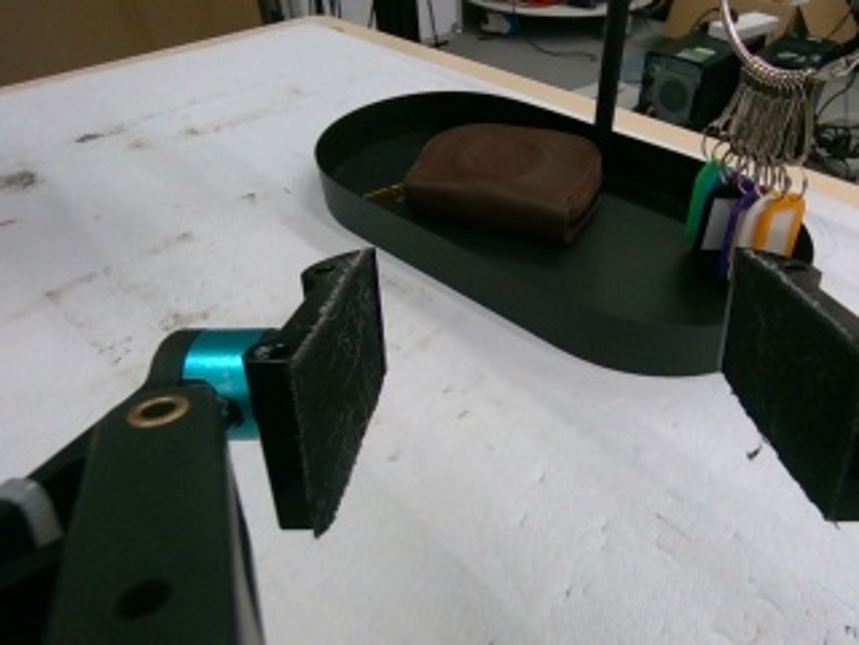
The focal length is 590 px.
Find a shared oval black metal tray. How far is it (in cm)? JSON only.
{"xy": [618, 296], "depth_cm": 29.2}
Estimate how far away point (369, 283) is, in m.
0.114
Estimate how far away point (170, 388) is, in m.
0.077
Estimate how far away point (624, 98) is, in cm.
181.5
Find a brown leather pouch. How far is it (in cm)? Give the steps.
Pixel: (500, 178)
Opposite edges: (418, 160), (597, 194)
Size in pixels = √((597 − 418)² + (194 − 160)²) = 182 px
Actual size ≈ 10.7 cm
Distance = focal length × actual size ÷ size in pixels = 590 × 10.7 ÷ 182 = 34.7 cm
